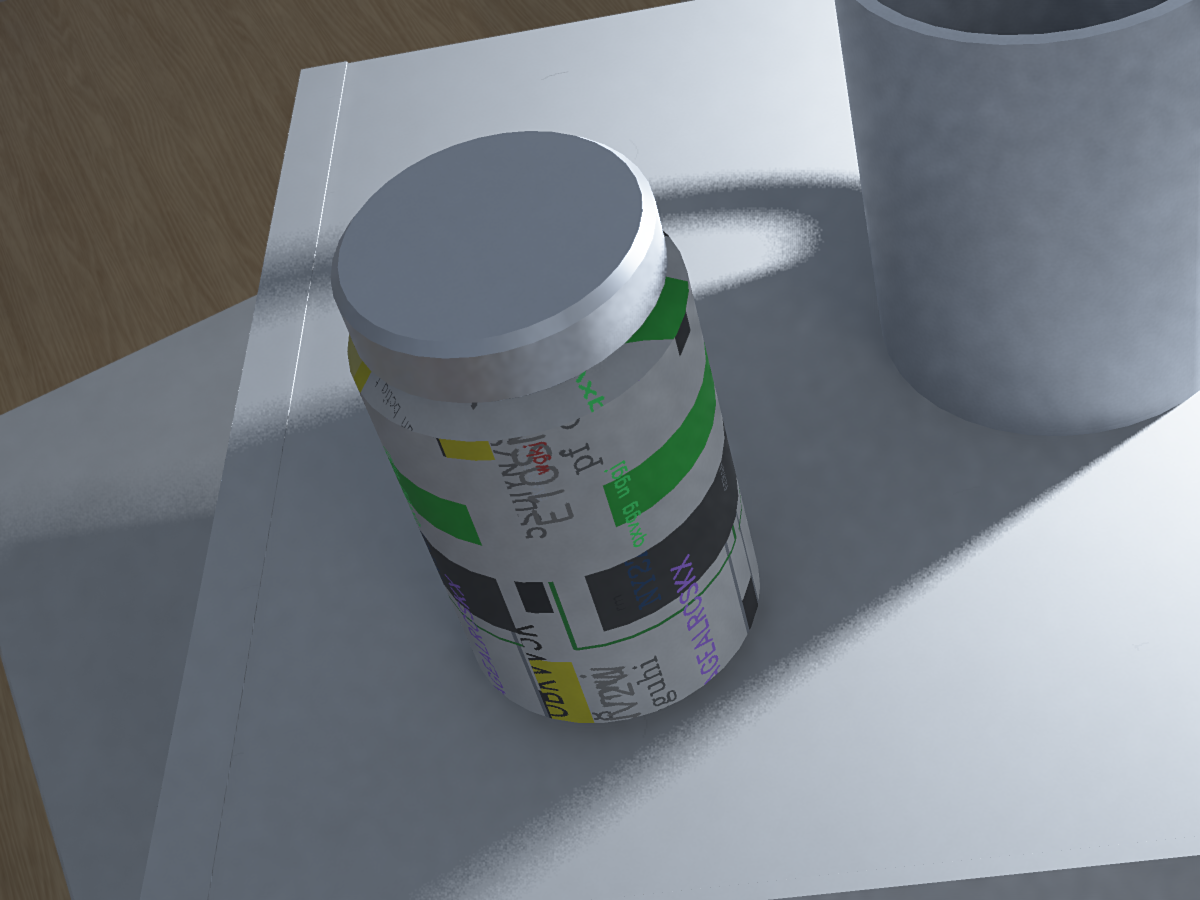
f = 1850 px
The jar located at column 552, row 420 has a depth from the camera of 321 mm.
Going straight from the jar located at column 552, row 420 to the spot at pixel column 213, row 893 covers 136 mm.
The estimated depth of the spot at pixel column 93, row 98 from the camera is 2834 mm.
From the spot at pixel column 1030, row 667 to the spot at pixel column 93, row 98 it is 2667 mm.
Relative to the camera, the spot at pixel column 483, row 587 sits at a depth of 359 mm.
Taking depth into account, the spot at pixel column 902, row 330 and the spot at pixel column 669, row 94 are 143 mm apart.
Of the spot at pixel column 669, row 94 and the spot at pixel column 375, row 571, the more remote from the camera is the spot at pixel column 669, row 94.
The photo places the spot at pixel column 1030, row 667 at a depth of 379 mm.
